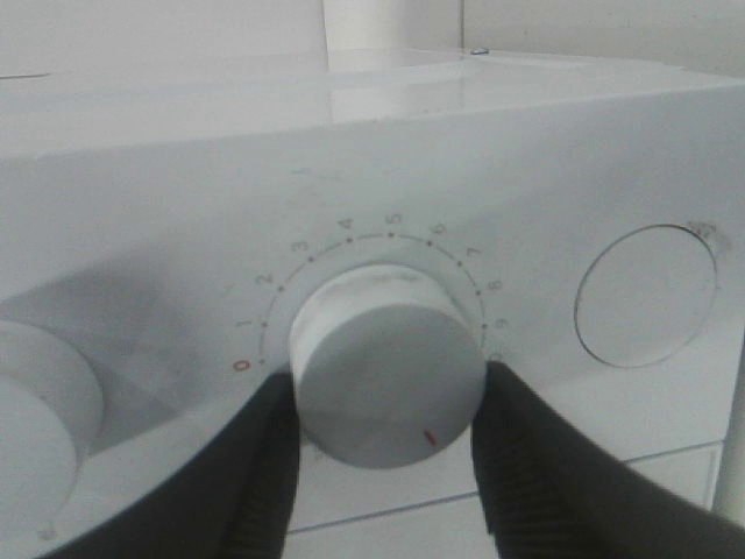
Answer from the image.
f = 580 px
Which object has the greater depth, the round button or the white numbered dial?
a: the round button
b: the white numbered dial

a

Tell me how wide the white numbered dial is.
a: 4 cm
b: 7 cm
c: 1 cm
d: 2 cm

a

